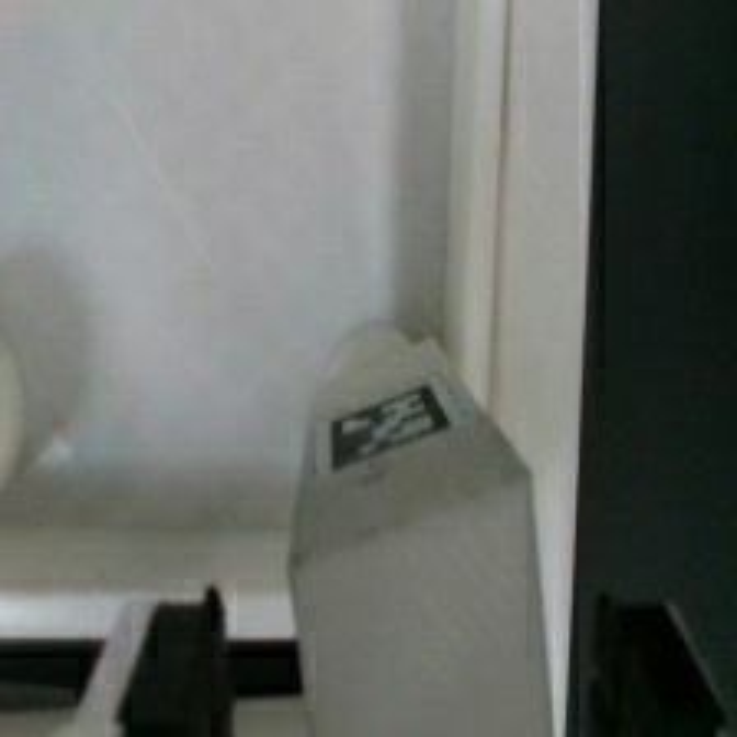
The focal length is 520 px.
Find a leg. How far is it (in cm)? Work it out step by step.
Pixel: (422, 547)
Edge pixels: (290, 545), (533, 525)
Size in the image = √((533 − 290)² + (545 − 525)²) = 244 px
Real size ≈ 3.1 cm
Depth = focal length × real size / size in the image = 520 × 3.1 / 244 = 6.6 cm
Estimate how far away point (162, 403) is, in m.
0.142
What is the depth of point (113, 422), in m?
0.141
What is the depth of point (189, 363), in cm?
14.2
